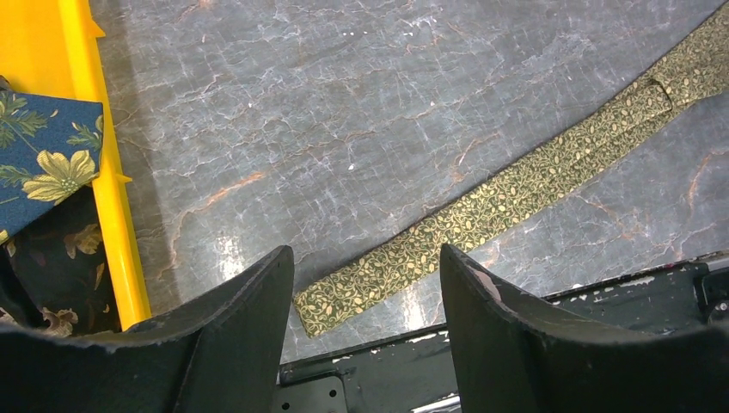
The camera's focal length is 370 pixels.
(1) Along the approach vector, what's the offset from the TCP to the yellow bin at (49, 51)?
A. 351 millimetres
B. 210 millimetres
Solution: B
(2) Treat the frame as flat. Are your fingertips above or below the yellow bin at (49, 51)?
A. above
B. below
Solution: B
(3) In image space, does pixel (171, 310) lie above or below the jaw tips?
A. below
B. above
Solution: A
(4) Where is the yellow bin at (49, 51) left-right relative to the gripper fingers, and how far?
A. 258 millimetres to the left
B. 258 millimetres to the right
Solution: A
